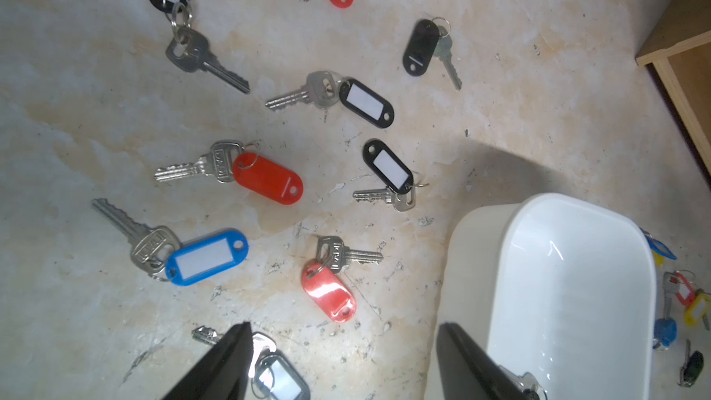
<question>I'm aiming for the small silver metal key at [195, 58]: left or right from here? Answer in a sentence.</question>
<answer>The side of the gripper that the small silver metal key at [195, 58] is on is the left.</answer>
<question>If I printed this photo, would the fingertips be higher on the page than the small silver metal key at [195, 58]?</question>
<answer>No.</answer>
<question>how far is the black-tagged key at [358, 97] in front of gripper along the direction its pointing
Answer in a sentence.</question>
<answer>Along the tool axis, the black-tagged key at [358, 97] sits beyond the tool tip by 5.8 in.</answer>
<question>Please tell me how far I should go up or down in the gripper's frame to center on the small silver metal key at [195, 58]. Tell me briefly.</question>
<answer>Shift 3.1 in up.</answer>
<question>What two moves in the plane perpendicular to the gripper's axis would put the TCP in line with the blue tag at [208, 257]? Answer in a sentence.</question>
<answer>It's 3.6 in to the left and 1.0 in down in the gripper's frame.</answer>
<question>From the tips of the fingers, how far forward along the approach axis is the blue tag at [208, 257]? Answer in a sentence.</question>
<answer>The approach depth from the fingertips to the blue tag at [208, 257] is about 2.7 in.</answer>
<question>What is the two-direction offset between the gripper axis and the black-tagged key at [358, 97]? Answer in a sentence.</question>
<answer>It's 0.1 in to the right and 2.1 in up in the gripper's frame.</answer>
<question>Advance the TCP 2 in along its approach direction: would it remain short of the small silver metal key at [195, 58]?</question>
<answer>Yes</answer>
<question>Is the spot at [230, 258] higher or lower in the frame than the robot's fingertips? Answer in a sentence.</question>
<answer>The spot at [230, 258] is higher in the frame.</answer>
